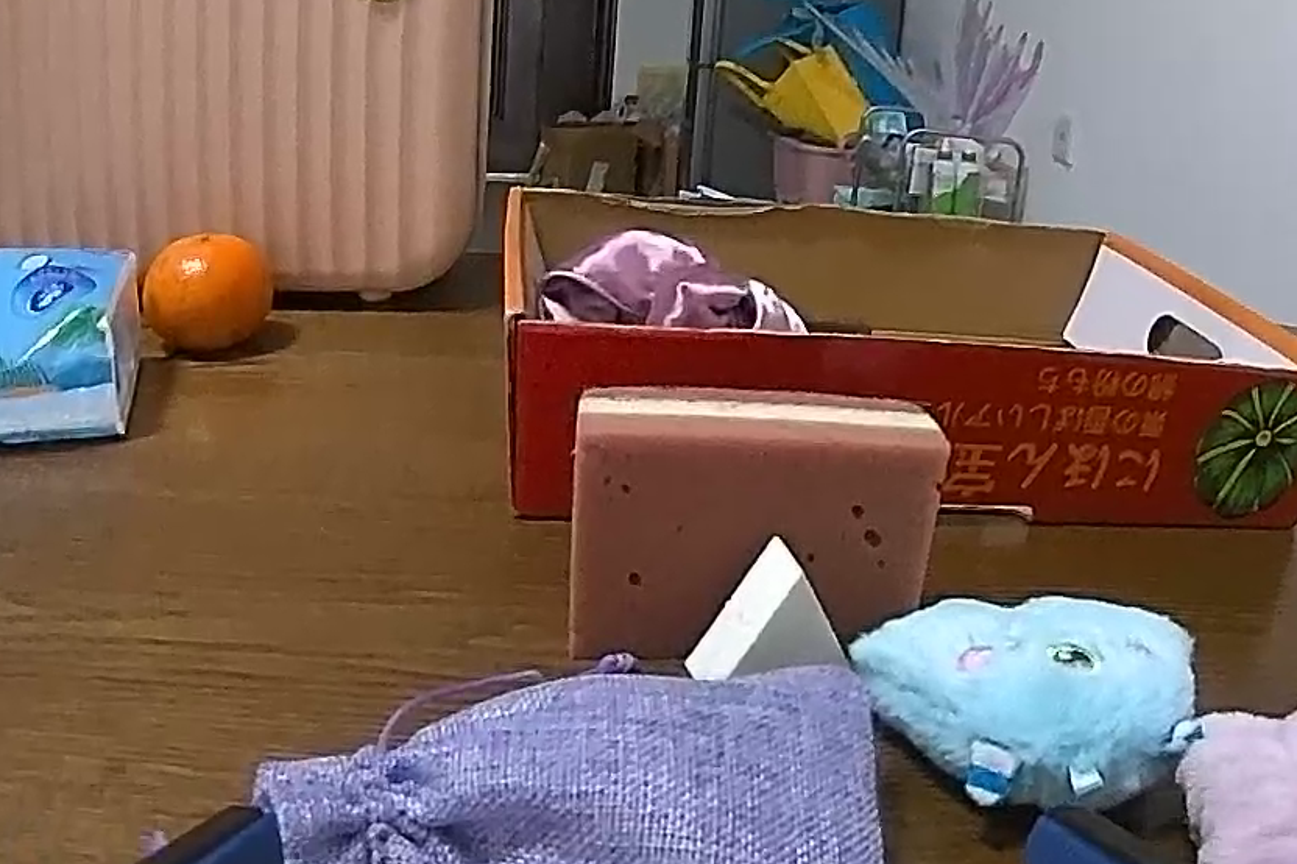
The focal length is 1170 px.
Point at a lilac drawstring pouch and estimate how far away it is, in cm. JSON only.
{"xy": [625, 841], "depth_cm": 20.8}
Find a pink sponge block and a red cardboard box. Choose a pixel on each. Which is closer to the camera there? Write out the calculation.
Pink sponge block: pixel (685, 476), depth ~ 29.7 cm
Red cardboard box: pixel (1040, 426), depth ~ 39.3 cm
Comparison: 29.7 < 39.3
Closer: pink sponge block
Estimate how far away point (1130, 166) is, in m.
1.637
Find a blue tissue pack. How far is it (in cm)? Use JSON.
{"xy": [19, 342], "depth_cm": 39.6}
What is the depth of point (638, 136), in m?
4.186
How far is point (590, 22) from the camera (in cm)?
445.0
